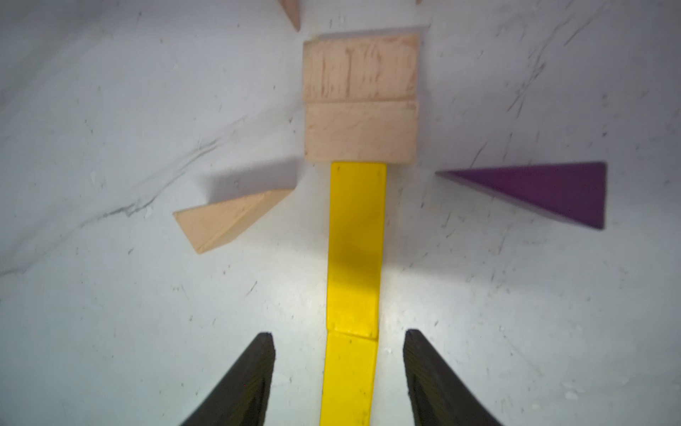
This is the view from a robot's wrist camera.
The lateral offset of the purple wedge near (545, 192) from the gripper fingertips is 8.6 cm right.
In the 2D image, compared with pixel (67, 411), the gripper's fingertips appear higher.
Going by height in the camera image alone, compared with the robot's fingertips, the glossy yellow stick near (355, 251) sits higher.
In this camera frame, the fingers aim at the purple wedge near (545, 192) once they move up.
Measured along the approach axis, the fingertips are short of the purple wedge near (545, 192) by 3.0 cm.
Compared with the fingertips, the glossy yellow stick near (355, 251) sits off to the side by 1.0 cm right.
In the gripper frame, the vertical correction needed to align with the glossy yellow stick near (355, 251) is 0.9 cm up.
